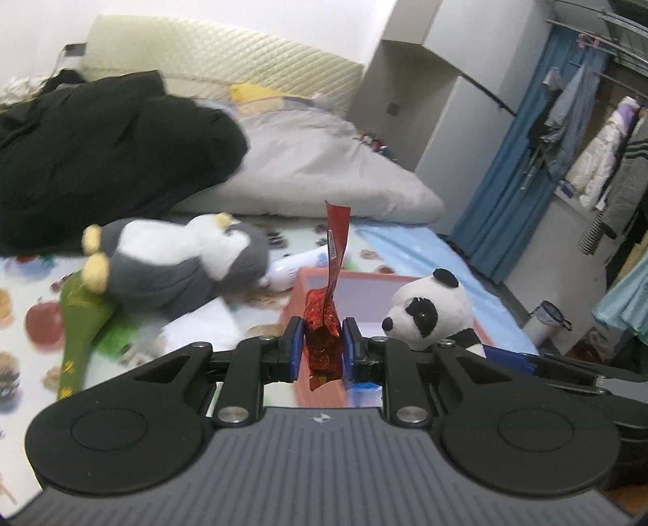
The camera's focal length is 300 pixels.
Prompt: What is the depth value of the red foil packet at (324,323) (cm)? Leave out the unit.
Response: 14.0

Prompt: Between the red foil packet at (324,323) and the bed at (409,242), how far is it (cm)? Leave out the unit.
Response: 83.3

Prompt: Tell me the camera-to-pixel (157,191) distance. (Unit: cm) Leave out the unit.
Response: 49.8

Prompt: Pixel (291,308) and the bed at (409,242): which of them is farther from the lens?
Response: bed at (409,242)

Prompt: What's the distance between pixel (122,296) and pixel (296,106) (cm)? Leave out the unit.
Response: 126.3

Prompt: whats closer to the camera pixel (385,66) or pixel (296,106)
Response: pixel (296,106)

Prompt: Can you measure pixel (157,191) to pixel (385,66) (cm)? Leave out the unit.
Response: 192.3

